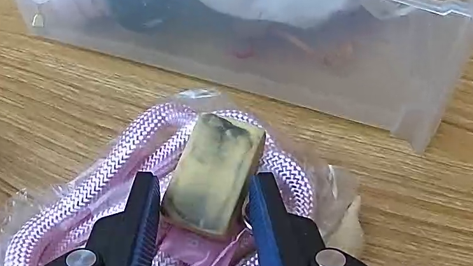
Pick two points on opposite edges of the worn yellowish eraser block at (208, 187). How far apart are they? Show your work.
Actual span ≈ 3.8 cm
Opposite edges: (192, 230), (233, 122)
Span in the image = √((233 - 192)² + (230 - 122)²) = 116 px
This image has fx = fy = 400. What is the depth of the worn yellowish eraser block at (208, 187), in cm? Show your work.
Depth = focal length × actual span / span in the image = 400 × 3.8 / 116 = 13.1 cm
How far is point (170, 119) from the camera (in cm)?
15.3
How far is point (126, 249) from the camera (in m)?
0.08
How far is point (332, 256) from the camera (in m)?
0.08
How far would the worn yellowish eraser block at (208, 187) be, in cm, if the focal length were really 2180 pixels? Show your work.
Depth = focal length × actual span / span in the image = 2180 × 3.8 / 116 = 71.4 cm
